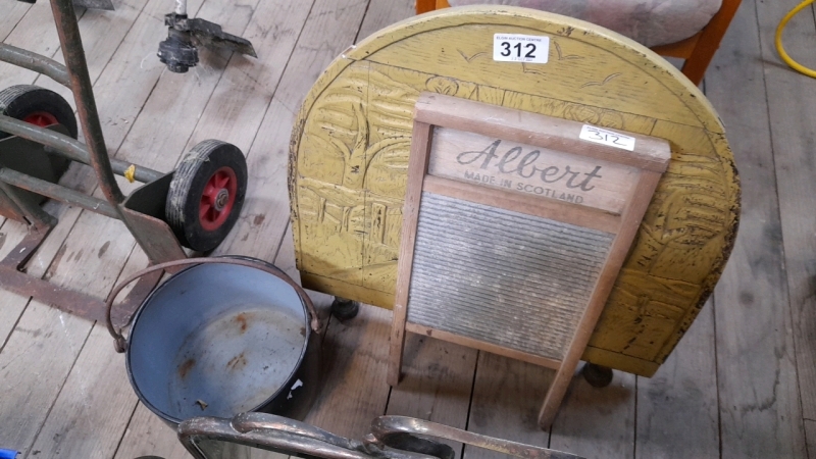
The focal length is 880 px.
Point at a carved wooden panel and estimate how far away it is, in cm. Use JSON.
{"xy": [562, 87], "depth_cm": 105.7}
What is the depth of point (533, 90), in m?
1.067
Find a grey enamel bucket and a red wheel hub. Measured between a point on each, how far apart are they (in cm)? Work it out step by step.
Grey enamel bucket: at (221, 341), depth ~ 148.5 cm
Red wheel hub: at (217, 199), depth ~ 156.0 cm
Offset across the image ~ 24.2 cm
Depth offset = 156.0 - 148.5 = 7.5 cm
Distance = sqrt(offset across the image**2 + depth offset**2) = sqrt(24.2**2 + 7.5**2) = 25.3 cm
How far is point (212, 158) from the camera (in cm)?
150.0
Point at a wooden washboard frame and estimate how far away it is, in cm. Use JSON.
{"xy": [516, 231], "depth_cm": 118.2}
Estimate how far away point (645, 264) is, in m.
1.180
